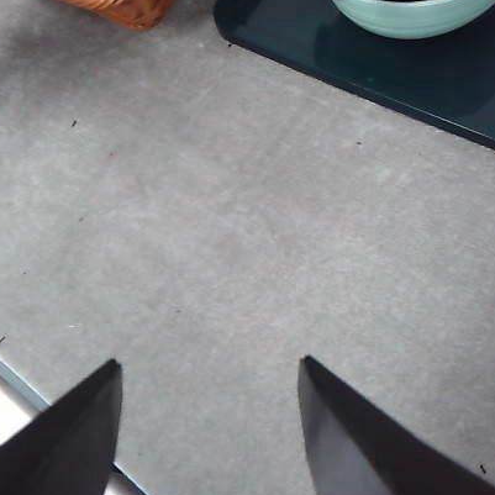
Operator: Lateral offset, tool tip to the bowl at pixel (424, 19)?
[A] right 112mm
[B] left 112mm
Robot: A
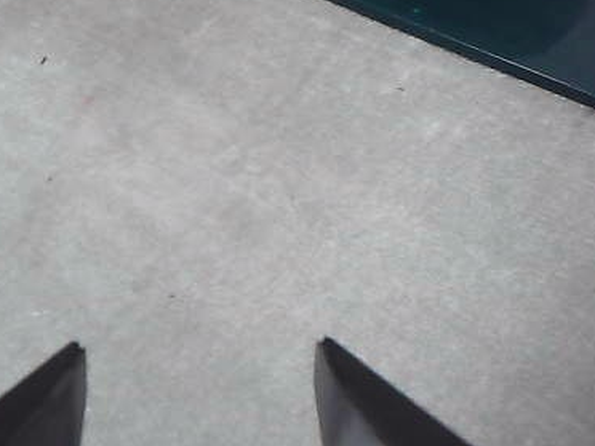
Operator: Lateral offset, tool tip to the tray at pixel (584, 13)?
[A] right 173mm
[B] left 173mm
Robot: A
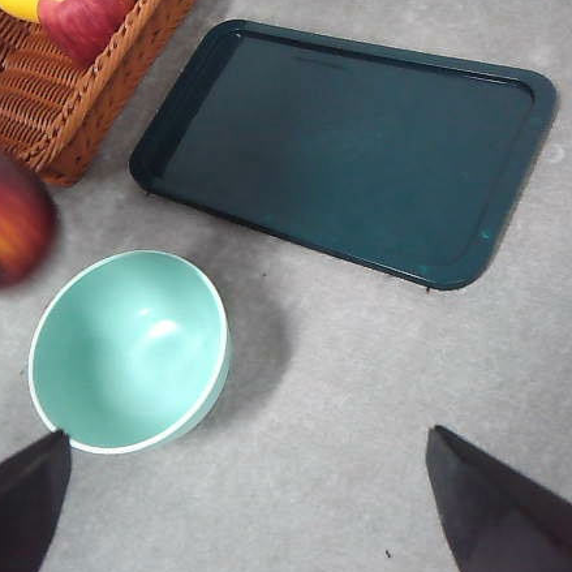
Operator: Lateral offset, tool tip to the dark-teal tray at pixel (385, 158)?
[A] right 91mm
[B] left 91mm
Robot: A
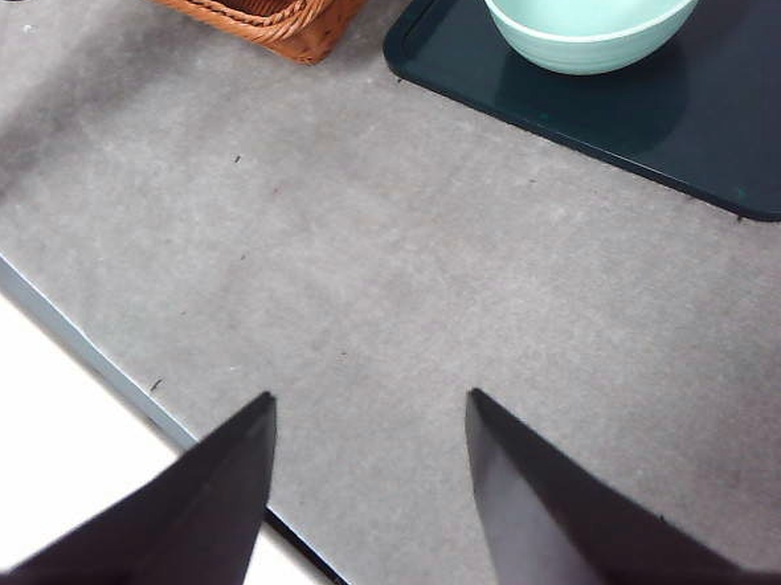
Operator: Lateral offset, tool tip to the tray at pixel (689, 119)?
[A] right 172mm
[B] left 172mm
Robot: A
